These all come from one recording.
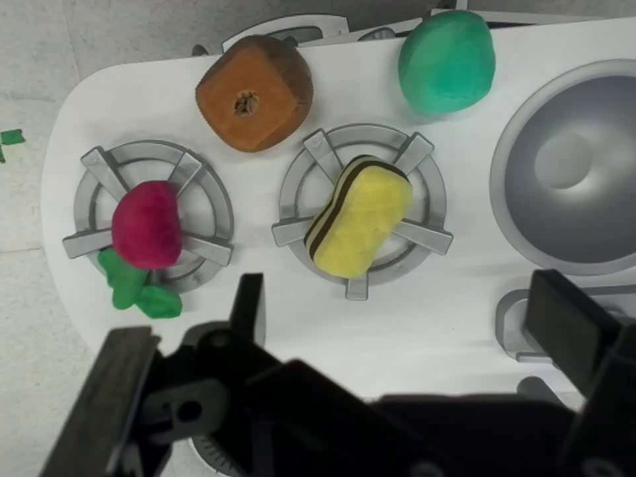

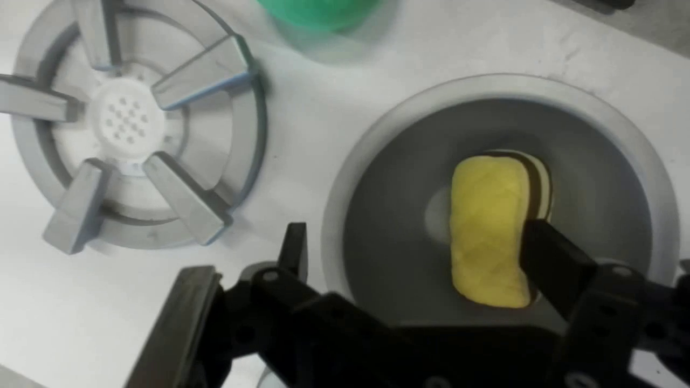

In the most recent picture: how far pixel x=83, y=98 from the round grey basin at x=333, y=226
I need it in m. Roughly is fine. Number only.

0.15

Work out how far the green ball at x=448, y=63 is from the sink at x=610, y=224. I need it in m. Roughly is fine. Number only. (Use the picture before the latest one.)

0.20

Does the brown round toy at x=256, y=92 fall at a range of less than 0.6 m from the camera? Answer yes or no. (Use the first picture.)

Yes.

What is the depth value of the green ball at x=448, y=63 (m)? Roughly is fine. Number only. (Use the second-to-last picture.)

0.32

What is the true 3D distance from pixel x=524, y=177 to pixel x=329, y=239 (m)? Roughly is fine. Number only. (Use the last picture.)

0.10

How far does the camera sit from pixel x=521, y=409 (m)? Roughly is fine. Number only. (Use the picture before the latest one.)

0.09

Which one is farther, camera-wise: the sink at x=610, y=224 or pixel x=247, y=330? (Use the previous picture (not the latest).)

sink at x=610, y=224

